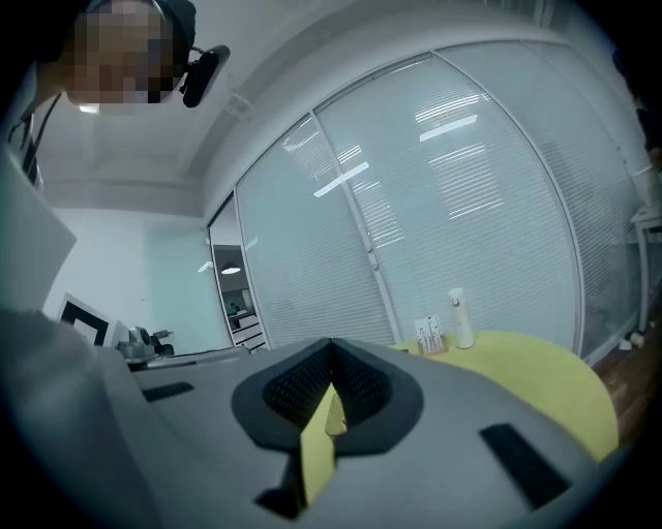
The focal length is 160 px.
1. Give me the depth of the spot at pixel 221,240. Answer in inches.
80.6
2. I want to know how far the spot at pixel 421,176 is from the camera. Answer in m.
0.623
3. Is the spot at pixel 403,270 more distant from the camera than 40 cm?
Yes
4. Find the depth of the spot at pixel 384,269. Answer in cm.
73.5
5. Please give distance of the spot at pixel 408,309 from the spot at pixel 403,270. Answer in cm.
19.0
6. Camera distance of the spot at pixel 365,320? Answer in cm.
78.9
